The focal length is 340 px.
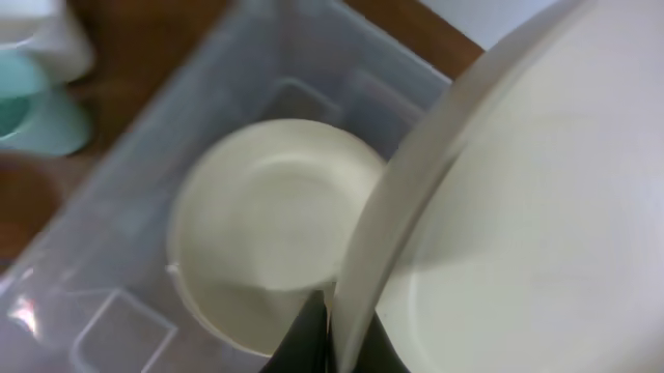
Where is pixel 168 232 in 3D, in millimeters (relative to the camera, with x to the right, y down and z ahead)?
(-163, 48, 341)

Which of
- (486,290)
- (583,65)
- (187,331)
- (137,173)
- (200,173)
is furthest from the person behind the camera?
(187,331)

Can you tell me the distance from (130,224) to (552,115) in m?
0.362

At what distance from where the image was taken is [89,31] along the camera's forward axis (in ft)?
1.204

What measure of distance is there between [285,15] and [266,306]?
0.835 feet

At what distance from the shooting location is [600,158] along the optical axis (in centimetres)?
10.4

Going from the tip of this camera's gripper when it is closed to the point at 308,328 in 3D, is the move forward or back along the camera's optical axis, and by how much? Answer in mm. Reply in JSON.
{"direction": "back", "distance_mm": 22}

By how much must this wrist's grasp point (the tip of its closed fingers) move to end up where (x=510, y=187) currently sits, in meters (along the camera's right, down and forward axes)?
(0.055, -0.034, 0.006)

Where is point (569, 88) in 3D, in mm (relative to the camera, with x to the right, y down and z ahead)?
(66, -27, 92)

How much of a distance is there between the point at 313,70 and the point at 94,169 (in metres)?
0.247

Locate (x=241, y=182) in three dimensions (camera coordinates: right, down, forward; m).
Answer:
(-0.083, -0.002, 0.318)

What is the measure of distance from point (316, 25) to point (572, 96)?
220 millimetres

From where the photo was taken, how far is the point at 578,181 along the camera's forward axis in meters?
0.106

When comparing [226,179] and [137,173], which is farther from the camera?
[226,179]

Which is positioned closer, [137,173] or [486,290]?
[486,290]

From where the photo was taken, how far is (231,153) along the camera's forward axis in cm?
30.3

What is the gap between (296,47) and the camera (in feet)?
1.021

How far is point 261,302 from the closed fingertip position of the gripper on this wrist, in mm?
237

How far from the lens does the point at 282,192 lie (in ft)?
1.092

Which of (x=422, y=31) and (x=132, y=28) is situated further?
(x=422, y=31)

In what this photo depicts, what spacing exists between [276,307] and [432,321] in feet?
0.741

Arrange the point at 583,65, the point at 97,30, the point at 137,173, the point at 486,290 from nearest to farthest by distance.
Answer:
the point at 583,65, the point at 486,290, the point at 137,173, the point at 97,30

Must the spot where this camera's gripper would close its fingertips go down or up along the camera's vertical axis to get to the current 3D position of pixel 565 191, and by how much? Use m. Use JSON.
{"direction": "up", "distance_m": 0.033}

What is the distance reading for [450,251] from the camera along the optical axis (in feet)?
0.343

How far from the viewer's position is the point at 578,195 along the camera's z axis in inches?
4.23

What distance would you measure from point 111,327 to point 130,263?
0.202 ft

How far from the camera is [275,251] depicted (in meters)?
0.327
